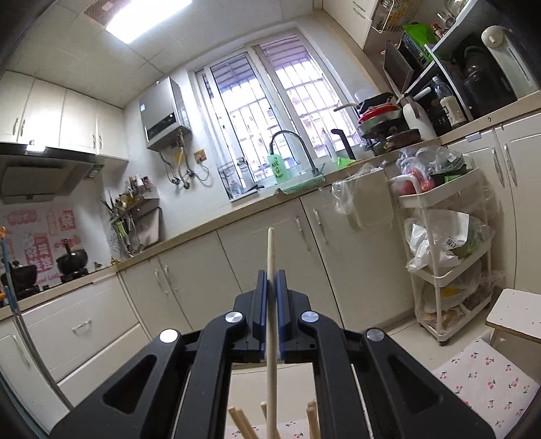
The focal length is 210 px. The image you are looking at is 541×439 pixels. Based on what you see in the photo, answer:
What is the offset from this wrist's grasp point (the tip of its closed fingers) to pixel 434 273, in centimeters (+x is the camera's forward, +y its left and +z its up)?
(38.8, -53.1, -11.7)

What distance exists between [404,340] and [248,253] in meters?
0.805

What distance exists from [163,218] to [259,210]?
103.6 centimetres

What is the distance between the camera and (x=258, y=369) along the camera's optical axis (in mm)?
903

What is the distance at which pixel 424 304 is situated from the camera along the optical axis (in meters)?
0.656

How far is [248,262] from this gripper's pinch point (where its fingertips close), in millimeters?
741

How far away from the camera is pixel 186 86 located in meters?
1.372

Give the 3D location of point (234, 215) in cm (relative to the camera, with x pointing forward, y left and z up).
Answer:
(84.3, 15.5, 4.5)

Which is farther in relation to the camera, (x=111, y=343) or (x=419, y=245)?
(x=111, y=343)

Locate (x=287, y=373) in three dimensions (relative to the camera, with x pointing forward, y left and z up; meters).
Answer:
(0.813, -0.073, -0.700)

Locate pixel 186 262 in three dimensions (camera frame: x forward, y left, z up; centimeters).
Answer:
(90.0, 39.8, -16.8)

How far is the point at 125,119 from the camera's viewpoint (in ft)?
4.825

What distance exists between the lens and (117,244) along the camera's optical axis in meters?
1.398

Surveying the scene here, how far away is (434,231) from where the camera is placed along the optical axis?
0.514 metres

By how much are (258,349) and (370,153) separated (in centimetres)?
141.5

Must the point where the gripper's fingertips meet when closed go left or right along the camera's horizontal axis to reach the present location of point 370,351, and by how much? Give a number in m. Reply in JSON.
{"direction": "right", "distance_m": 0.032}

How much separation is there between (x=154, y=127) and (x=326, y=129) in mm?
1285

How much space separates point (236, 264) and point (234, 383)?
0.643m

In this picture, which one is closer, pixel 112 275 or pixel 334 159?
pixel 112 275

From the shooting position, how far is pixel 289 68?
138.7cm

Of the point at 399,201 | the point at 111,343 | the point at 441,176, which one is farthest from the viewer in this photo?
the point at 111,343

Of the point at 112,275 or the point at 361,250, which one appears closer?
the point at 361,250

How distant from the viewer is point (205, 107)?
145.8 centimetres

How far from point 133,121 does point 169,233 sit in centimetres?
118.3

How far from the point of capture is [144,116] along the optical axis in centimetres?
125.4

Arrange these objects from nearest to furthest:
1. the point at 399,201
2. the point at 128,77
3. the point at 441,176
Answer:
1. the point at 441,176
2. the point at 399,201
3. the point at 128,77

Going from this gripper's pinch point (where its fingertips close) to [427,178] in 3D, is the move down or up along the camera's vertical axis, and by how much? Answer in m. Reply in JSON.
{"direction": "up", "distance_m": 0.191}
